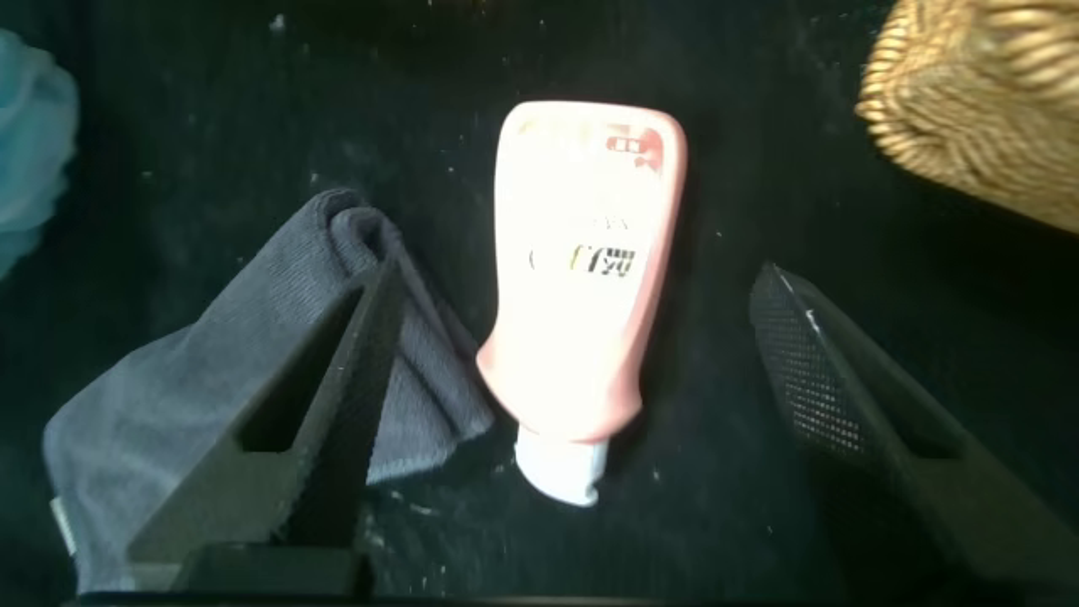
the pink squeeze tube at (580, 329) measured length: 11 cm
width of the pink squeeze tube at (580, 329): 5 cm
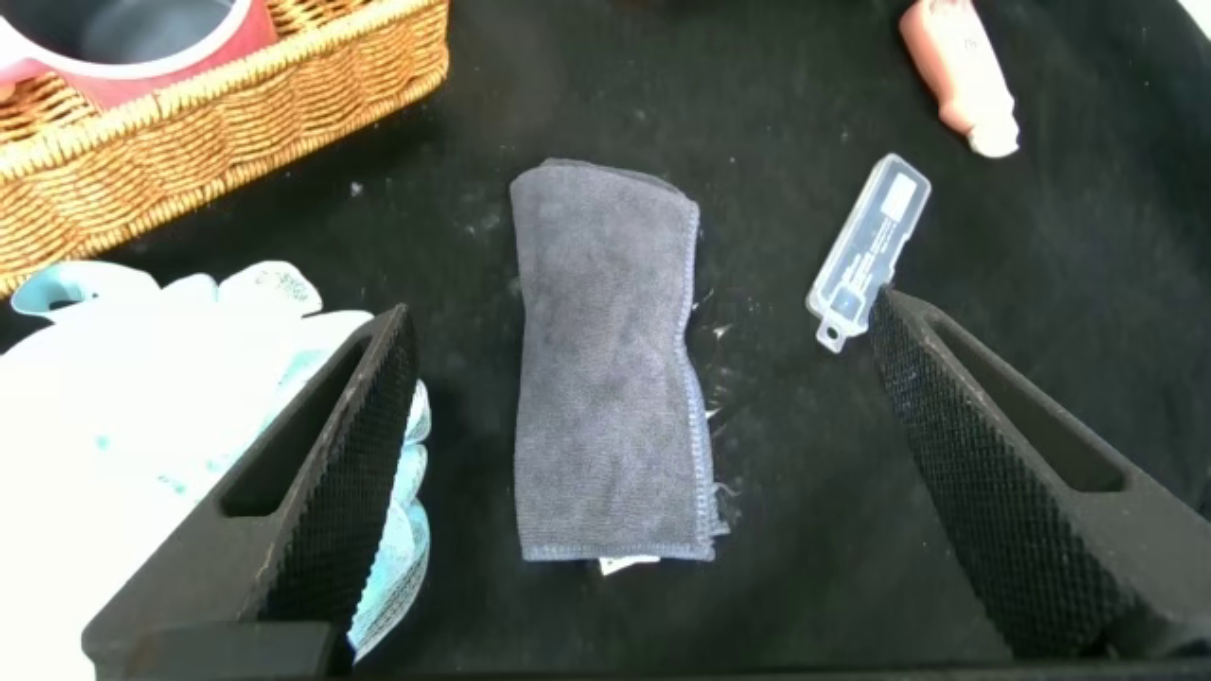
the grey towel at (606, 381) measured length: 17 cm
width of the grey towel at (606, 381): 8 cm
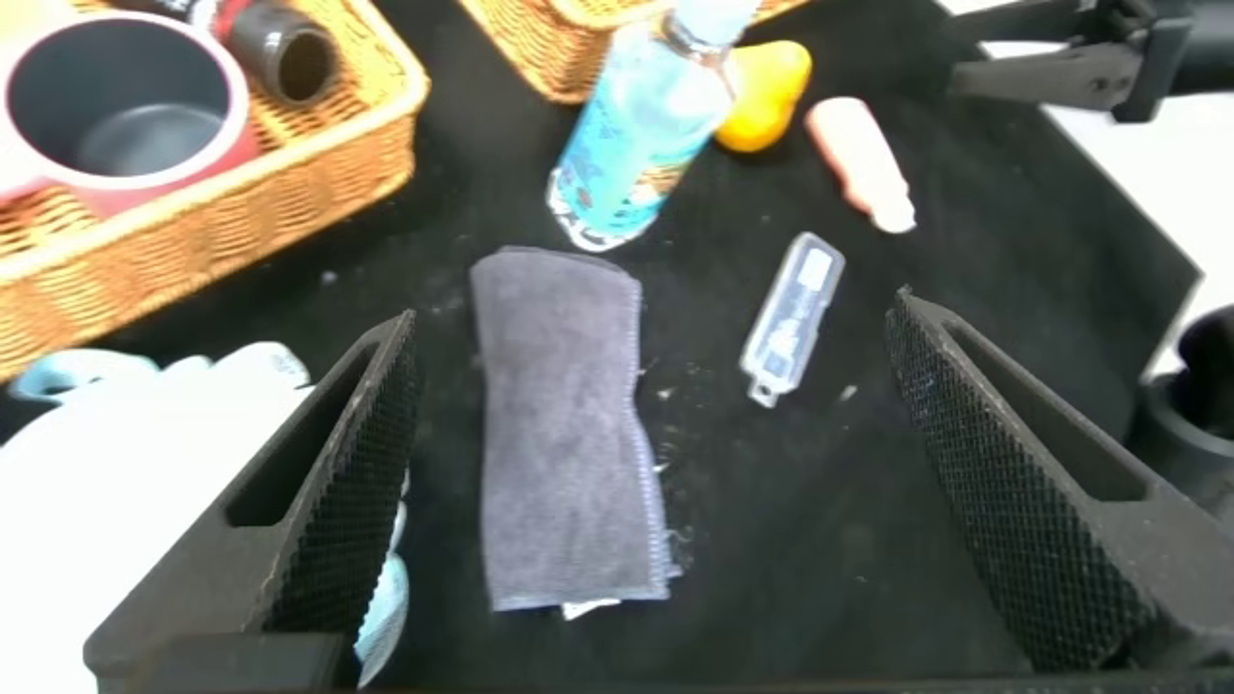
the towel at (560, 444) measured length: 18 cm
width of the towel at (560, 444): 8 cm
